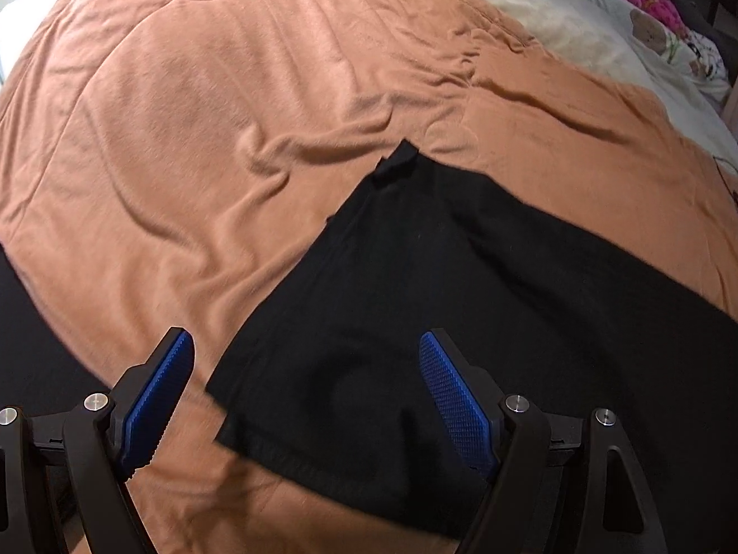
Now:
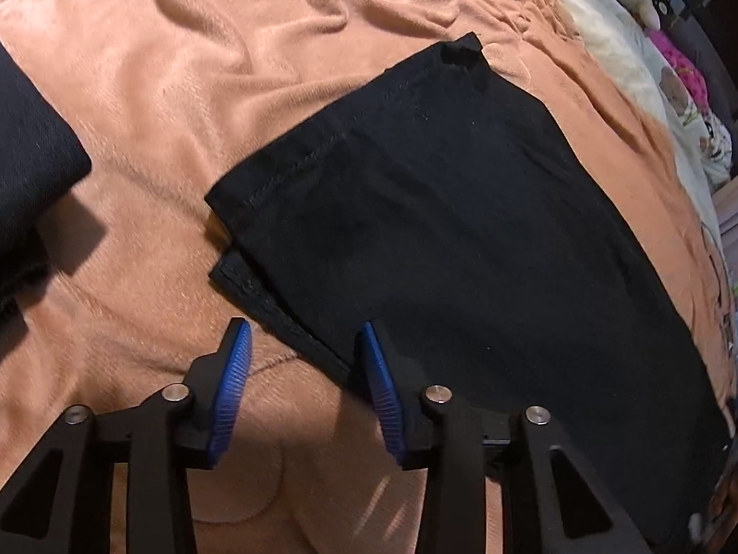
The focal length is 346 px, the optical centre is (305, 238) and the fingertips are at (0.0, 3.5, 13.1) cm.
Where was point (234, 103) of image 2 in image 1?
[207, 308]
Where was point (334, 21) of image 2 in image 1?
[275, 181]
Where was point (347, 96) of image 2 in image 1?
[292, 271]
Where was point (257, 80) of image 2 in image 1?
[220, 280]
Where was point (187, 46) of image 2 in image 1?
[164, 257]
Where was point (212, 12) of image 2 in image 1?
[173, 222]
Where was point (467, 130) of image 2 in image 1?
[409, 250]
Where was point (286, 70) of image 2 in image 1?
[242, 258]
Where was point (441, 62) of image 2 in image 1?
[375, 190]
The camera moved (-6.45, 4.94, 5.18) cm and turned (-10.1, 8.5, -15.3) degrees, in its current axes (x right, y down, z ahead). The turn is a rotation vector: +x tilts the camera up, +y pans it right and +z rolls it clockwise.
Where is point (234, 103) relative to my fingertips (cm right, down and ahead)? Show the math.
Match in image 1: (207, 308)
Lens distortion: too large to triangulate
Depth by eye ≈ 15.1 cm
Right of the camera ≈ -3.3 cm
Down from the camera ≈ -6.3 cm
Offset = (right, down, depth) − fingertips = (-3.3, -6.3, 15.1) − (0.0, 3.5, 13.1) = (-3.3, -9.8, 2.0) cm
Would the fingertips close on that exact spot? no
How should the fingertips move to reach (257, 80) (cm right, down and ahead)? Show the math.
Match in image 1: (220, 280)
Lens distortion: too large to triangulate
Depth by eye ≈ 16.2 cm
Right of the camera ≈ -2.4 cm
Down from the camera ≈ -8.0 cm
Offset = (right, down, depth) − fingertips = (-2.4, -8.0, 16.2) − (0.0, 3.5, 13.1) = (-2.4, -11.5, 3.1) cm
Would the fingertips close on that exact spot? no
